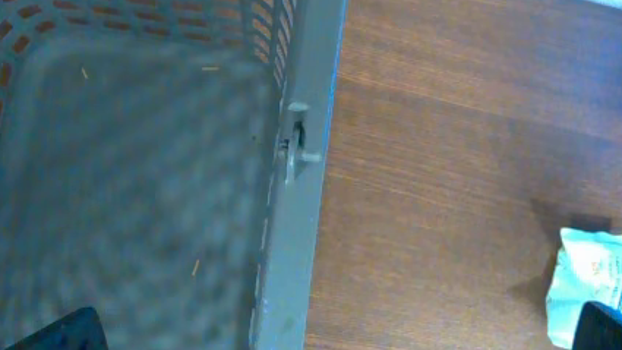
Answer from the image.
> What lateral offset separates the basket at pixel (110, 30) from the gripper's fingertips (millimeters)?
Left 215 mm
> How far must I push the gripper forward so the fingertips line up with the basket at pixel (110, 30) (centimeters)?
37.3 cm
